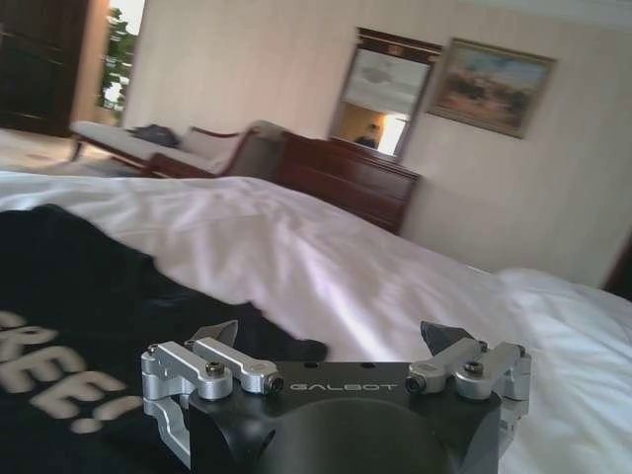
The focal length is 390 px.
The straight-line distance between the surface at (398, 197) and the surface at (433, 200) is 0.52 metres.
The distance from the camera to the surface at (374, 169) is 2.95 metres.
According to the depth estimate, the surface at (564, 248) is 2.99 metres from the camera.
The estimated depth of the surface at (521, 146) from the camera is 3.02 metres.
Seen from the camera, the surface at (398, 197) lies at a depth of 2.91 metres.
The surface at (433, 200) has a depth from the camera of 3.28 metres.
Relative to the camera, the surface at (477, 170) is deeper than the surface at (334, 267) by 2.40 metres.
